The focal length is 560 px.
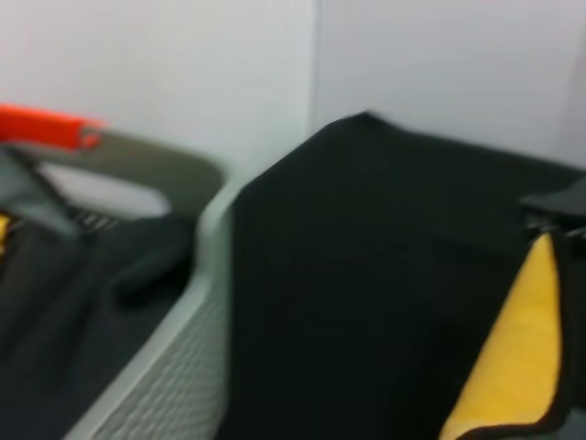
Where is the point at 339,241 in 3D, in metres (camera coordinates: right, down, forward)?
(0.057, 0.021, 0.609)

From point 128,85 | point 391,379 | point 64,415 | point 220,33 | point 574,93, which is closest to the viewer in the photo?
point 64,415

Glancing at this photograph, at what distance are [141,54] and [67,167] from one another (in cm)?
22.9

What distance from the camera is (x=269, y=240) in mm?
599

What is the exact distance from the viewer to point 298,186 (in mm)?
718

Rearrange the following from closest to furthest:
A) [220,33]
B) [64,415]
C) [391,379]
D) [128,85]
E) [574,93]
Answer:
[64,415]
[391,379]
[128,85]
[220,33]
[574,93]

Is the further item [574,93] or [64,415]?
[574,93]

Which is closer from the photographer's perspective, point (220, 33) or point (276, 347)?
point (276, 347)

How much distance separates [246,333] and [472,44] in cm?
57.5

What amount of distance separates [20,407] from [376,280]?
1.314ft

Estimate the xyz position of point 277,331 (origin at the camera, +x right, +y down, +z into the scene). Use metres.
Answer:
(-0.008, 0.092, 0.469)

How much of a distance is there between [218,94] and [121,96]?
0.172 m

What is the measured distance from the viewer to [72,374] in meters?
0.210

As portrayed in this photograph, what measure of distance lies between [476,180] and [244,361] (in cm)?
46.6

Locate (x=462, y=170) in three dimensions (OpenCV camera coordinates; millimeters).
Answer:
(246, -72, 783)

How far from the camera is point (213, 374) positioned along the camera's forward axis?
0.317 meters

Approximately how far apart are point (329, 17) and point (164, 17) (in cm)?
34.3

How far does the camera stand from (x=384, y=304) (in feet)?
1.702

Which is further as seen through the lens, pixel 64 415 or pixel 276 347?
pixel 276 347

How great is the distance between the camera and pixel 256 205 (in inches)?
26.18

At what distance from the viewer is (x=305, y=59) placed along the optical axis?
2.838 feet

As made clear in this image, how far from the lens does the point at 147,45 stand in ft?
1.837

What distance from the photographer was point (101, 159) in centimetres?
35.2
